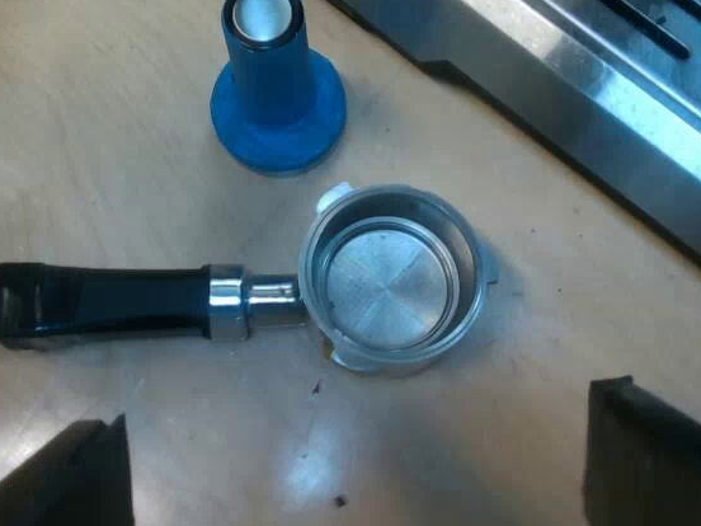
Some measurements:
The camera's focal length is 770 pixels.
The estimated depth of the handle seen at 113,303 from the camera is 25.6 centimetres.
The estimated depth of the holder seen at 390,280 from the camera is 26.5 centimetres.
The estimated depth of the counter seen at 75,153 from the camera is 29.7 centimetres.
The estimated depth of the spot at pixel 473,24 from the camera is 26.0 centimetres.
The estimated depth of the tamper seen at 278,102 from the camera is 26.4 centimetres.
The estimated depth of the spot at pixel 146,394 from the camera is 27.3 centimetres.
